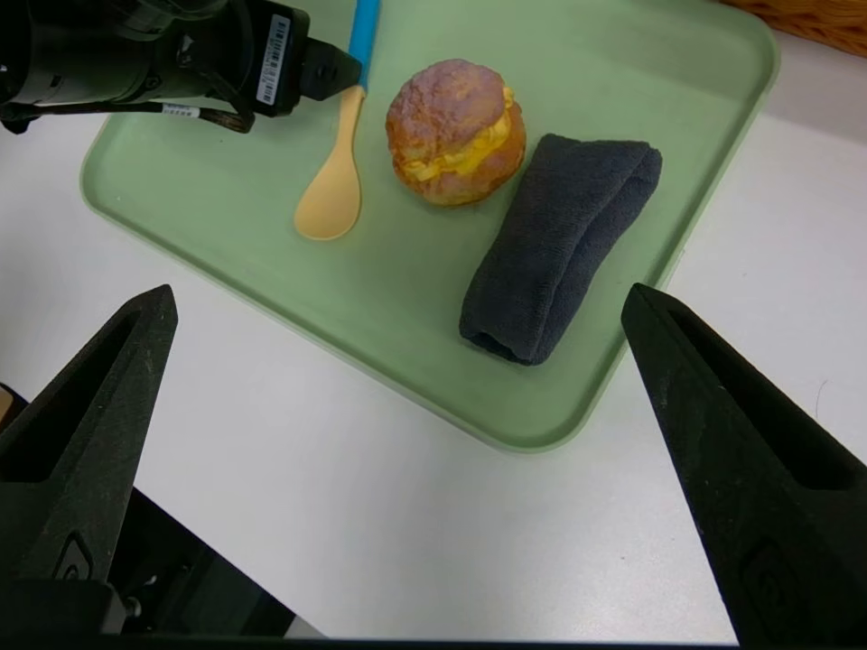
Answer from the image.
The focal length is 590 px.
width of the round pastry at pixel (456, 132) in scene:
7.3 cm
the round pastry at pixel (456, 132) camera range:
30.4 cm
the yellow spoon at pixel (328, 210) range from camera:
37.1 cm
the green tray at pixel (649, 70) z distance from camera:
33.3 cm
